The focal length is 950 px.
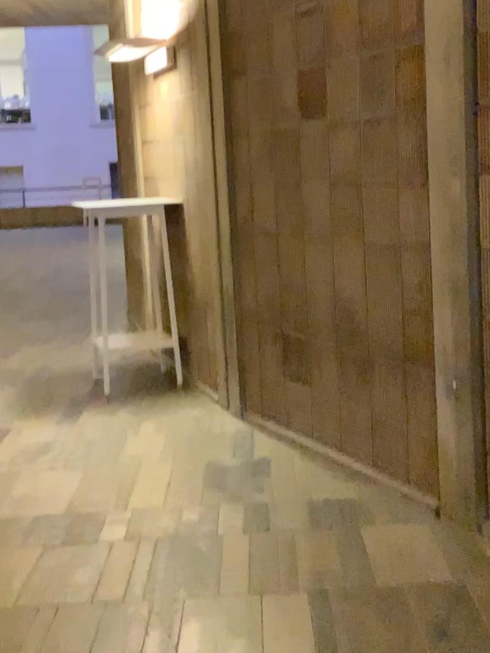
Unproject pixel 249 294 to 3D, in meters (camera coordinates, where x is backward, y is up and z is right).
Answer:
(-4.96, 0.17, 0.02)

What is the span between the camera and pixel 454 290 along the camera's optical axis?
11.3ft

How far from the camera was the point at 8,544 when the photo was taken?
3742mm

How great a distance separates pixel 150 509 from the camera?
4059 millimetres

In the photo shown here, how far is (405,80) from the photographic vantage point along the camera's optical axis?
3.56 metres

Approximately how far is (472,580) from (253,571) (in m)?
0.75

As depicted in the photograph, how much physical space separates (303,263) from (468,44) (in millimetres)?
1439

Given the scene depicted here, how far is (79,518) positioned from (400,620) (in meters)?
1.54

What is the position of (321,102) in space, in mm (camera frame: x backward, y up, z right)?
(-4097, 978, 332)

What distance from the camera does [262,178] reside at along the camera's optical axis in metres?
4.64

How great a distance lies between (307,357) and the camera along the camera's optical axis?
4.50 meters

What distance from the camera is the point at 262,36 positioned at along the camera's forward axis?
4478 millimetres

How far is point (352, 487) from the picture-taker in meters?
4.22

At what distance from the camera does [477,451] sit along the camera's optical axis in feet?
11.5

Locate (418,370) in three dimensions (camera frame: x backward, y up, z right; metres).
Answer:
(-3.73, -0.17, 0.68)
